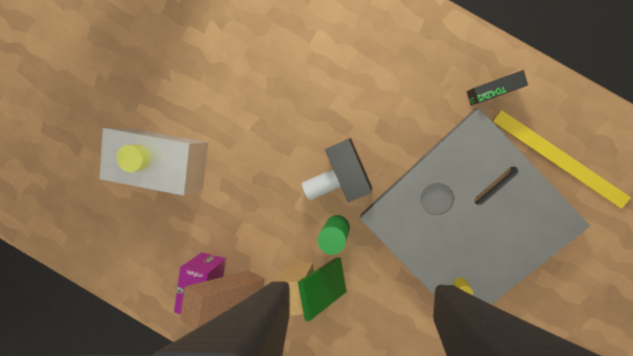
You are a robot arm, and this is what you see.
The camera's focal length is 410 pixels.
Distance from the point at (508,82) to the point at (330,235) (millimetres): 248 millimetres
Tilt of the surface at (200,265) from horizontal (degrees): 89°
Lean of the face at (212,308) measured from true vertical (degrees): 28°
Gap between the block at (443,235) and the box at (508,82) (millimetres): 5 millimetres
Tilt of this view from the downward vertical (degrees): 10°
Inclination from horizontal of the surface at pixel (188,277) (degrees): 0°
